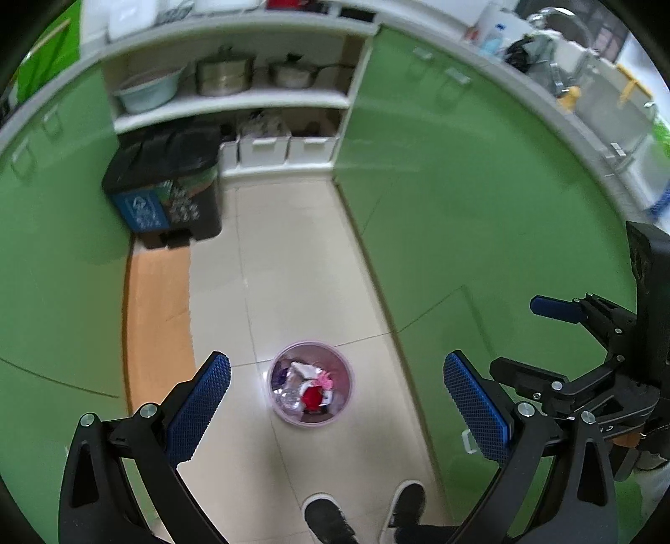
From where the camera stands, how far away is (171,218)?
28.66 inches

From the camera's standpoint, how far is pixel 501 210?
379mm

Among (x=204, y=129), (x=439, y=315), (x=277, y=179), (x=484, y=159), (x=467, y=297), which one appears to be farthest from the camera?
(x=277, y=179)

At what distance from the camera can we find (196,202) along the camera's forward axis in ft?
2.37

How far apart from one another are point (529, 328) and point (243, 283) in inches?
32.84

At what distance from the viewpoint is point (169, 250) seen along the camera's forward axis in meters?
0.84

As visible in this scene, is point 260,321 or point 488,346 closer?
point 488,346

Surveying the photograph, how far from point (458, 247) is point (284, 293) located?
0.58 m

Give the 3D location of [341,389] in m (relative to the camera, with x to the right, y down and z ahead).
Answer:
(0.012, 0.281, 0.643)

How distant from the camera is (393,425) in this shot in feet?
2.40

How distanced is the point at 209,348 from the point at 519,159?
919mm

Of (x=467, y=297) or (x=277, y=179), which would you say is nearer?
(x=467, y=297)

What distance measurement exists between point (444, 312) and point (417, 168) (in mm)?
363

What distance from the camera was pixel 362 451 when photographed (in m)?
0.68

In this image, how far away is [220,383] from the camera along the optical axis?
99mm

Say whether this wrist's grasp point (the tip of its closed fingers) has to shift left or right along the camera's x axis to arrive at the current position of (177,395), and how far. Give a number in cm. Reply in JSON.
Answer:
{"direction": "left", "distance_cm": 5.8}

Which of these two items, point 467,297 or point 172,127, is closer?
point 467,297

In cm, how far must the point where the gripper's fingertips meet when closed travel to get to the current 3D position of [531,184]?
40.3

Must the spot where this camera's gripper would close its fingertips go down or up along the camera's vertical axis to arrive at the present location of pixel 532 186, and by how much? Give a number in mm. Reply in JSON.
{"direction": "up", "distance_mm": 188}

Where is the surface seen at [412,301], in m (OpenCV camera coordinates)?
(0.214, 0.051, 0.717)

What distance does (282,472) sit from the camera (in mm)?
601

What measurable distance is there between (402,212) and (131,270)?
3.253 feet

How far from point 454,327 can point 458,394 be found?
517 mm

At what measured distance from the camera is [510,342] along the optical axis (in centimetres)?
39.9

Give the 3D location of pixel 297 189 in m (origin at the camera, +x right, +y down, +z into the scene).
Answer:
(-0.181, -0.426, 1.110)

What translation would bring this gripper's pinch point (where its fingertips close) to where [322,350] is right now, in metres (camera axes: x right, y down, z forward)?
(-0.039, 0.136, 0.513)

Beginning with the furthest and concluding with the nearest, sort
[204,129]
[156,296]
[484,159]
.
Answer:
[156,296]
[204,129]
[484,159]
